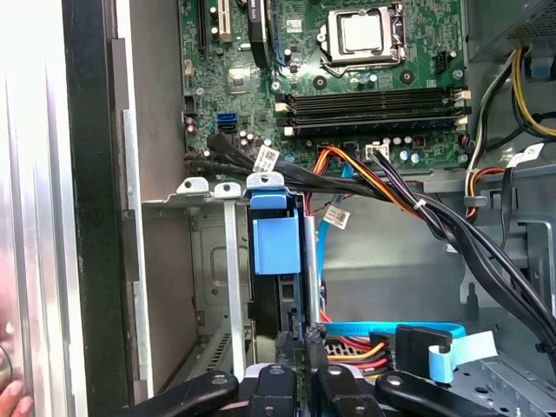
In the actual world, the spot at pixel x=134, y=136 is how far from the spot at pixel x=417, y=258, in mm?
264 mm.
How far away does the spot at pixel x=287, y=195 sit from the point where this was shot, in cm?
16.4 cm.
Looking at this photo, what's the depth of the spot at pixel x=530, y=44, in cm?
27.7 cm.
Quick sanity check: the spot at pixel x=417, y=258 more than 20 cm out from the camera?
Yes.
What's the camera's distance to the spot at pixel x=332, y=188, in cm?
24.8 cm.
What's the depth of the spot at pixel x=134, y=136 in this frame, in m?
0.152 m.
